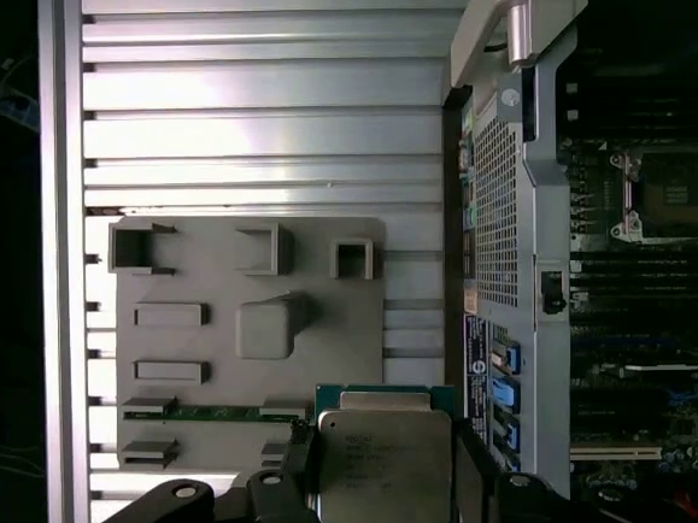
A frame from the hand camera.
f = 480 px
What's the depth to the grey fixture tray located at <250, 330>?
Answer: 247 millimetres
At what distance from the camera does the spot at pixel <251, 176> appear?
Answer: 397 millimetres
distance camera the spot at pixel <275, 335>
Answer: 247 millimetres
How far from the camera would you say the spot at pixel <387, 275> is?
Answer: 391 millimetres
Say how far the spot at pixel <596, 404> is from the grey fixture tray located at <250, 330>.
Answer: 279 millimetres
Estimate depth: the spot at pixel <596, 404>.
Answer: 362 millimetres
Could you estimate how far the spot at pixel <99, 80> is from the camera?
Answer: 402 millimetres
